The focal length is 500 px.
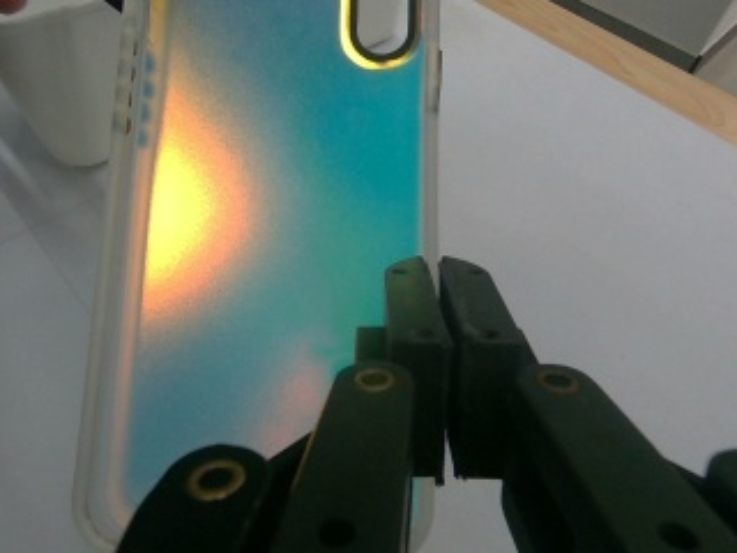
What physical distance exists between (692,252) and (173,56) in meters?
0.296

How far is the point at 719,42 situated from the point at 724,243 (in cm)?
168.4

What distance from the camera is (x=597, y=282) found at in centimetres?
27.4

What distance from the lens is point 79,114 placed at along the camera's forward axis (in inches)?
10.69

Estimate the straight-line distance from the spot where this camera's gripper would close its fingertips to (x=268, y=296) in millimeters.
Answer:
34

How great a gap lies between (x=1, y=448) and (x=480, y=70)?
1.220 ft

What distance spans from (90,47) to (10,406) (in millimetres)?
173

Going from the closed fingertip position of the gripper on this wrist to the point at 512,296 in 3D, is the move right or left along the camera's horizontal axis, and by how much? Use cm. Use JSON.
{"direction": "right", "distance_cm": 6.5}

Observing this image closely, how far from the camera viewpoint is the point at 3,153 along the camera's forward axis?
12.10 inches

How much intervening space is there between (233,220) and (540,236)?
22.3cm

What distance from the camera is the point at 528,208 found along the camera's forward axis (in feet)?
0.994

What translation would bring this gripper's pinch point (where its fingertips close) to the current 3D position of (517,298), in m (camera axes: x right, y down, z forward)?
(0.067, 0.005, 0.154)

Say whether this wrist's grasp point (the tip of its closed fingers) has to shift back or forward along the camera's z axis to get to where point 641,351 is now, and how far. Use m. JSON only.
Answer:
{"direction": "forward", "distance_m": 0.139}

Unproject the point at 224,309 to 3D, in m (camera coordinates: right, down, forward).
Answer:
(-0.030, 0.007, 0.105)

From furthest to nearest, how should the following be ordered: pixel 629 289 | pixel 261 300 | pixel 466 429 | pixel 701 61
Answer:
pixel 701 61 → pixel 629 289 → pixel 261 300 → pixel 466 429

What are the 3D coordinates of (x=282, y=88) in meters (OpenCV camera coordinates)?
(-0.019, -0.043, 0.114)

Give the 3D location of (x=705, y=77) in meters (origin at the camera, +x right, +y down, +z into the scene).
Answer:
(1.028, -0.607, 1.477)

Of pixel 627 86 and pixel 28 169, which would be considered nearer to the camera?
pixel 28 169

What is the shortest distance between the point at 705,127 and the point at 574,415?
43.2cm

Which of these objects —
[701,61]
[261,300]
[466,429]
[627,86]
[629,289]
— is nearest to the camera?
[466,429]

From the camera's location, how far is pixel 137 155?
11.4cm

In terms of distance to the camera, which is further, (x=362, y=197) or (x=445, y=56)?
(x=445, y=56)

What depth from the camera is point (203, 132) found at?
11.4cm

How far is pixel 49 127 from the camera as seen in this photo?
276mm

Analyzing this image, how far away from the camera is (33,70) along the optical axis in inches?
9.70

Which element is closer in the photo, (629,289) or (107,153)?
(629,289)

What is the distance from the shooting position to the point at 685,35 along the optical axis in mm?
1492
